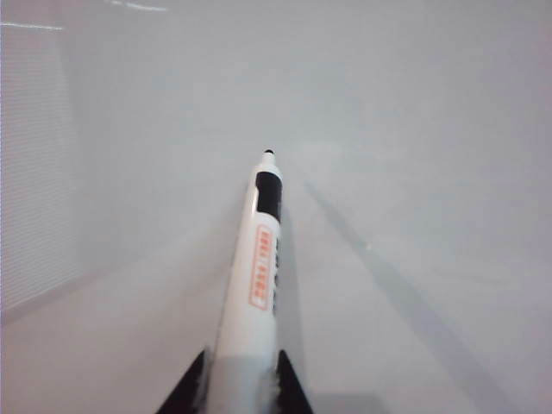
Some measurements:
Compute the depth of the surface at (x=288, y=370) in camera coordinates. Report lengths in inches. Depth: 3.4 inches.
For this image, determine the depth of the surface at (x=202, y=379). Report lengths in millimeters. 92 millimeters, roughly.
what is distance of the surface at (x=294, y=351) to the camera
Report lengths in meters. Estimated at 0.227 meters.
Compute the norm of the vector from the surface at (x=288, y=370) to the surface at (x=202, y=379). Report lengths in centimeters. About 2.1 centimeters, straight-line.
